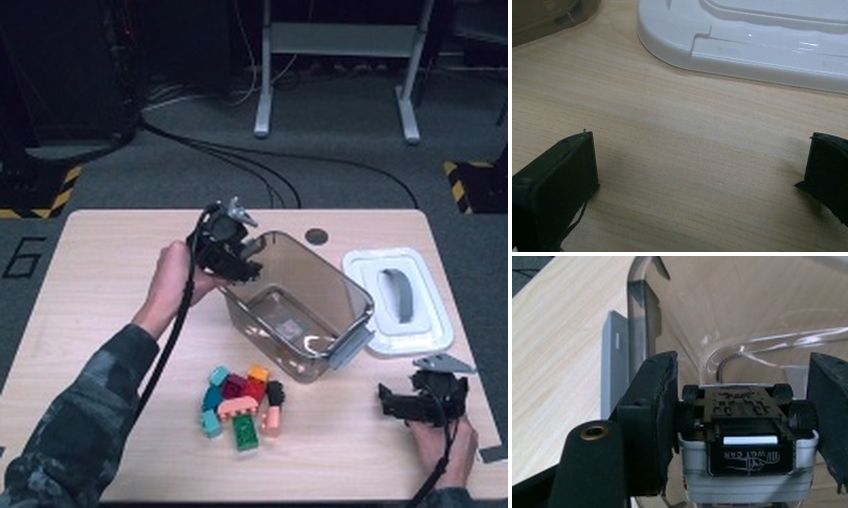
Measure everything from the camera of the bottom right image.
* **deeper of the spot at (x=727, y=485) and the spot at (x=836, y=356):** the spot at (x=836, y=356)
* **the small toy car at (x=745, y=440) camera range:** 3.4 inches
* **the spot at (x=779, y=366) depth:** 10.6 inches
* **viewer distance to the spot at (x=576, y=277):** 13.8 inches
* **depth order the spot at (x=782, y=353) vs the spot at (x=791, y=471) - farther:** the spot at (x=782, y=353)
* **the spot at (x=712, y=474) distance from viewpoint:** 3.5 inches
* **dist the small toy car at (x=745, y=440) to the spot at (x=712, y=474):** 0.5 inches
